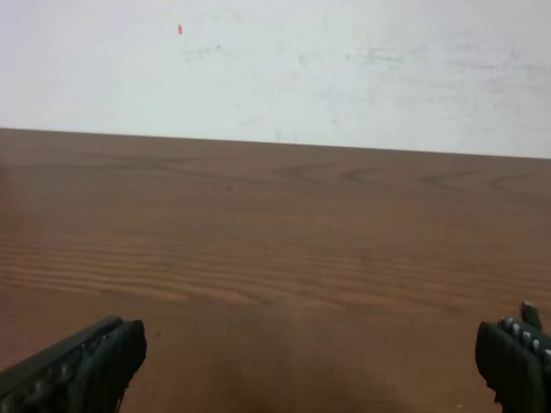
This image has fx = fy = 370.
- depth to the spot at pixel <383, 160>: 22 inches.
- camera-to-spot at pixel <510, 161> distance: 22 inches.
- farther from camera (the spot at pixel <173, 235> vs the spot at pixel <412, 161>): The spot at pixel <412, 161>.
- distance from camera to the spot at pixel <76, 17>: 22 inches.
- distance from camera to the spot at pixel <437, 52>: 20 inches.
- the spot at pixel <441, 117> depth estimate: 22 inches.
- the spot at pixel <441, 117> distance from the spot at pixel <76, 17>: 22 inches.
